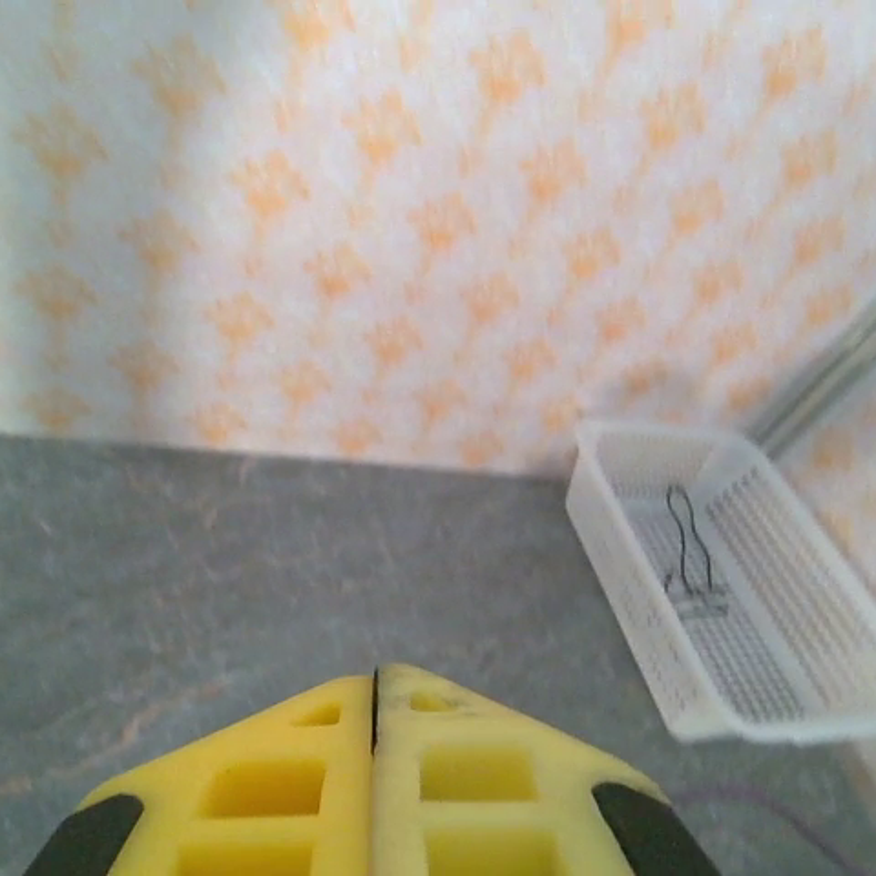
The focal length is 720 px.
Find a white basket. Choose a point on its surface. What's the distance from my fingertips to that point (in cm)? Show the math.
Where the fingertips would meet: pixel (387, 705), depth ≈ 9.4 cm
White basket: pixel (778, 656), depth ≈ 74.8 cm
Ahead = object depth - fingertip depth = 74.8 - 9.4 = 65.4 cm
Right of the fingertips ≈ 41.9 cm
Down from the fingertips ≈ 19.3 cm
Total distance = √(ahead² + right² + down²) = √(65.4² + 41.9² + 19.3²) = 80.0 cm
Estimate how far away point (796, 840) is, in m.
0.615
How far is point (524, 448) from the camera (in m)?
0.805
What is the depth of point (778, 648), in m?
0.753
